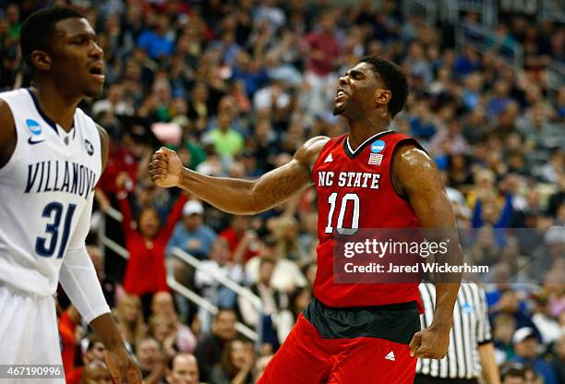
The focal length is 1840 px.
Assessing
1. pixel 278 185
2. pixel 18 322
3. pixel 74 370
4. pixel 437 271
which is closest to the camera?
pixel 18 322

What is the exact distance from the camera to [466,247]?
20.9 metres

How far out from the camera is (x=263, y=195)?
1096cm

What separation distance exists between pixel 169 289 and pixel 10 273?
12.0 m

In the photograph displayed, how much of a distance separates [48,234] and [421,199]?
221cm

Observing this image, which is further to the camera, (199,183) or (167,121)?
(167,121)

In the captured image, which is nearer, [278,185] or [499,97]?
[278,185]

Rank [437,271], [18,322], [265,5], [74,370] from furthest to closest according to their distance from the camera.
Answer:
1. [265,5]
2. [74,370]
3. [437,271]
4. [18,322]

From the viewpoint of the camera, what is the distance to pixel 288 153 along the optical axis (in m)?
26.1

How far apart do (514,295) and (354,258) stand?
36.6ft

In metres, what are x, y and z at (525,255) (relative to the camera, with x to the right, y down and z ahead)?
(3.15, 0.82, 23.80)

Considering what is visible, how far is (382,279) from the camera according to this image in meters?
9.65

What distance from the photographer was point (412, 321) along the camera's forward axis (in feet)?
31.6

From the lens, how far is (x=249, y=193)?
11.0 metres

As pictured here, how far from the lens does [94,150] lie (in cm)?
855

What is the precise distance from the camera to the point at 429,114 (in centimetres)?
3294

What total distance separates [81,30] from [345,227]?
7.39 feet

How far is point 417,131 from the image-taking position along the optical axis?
31.6m

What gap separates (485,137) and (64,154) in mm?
24460

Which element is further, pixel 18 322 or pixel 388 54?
pixel 388 54

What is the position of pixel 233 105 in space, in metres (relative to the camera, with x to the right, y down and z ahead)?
(-0.72, -1.25, 26.70)

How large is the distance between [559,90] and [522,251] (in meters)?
14.5

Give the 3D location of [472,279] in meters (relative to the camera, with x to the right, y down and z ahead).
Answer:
(1.45, 0.67, 14.06)
